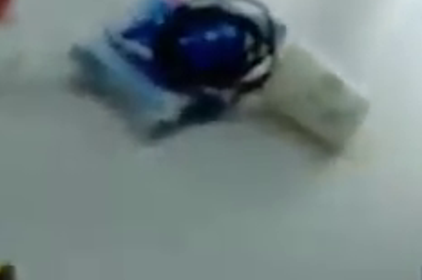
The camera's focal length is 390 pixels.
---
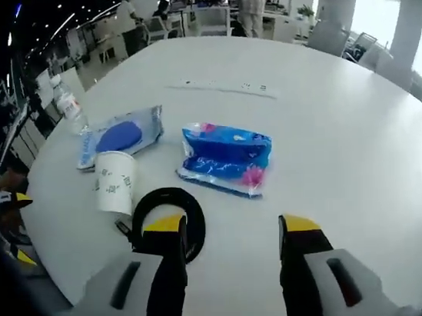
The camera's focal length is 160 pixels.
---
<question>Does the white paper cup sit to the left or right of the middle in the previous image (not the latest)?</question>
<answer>right</answer>
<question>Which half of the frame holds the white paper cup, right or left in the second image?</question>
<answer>left</answer>
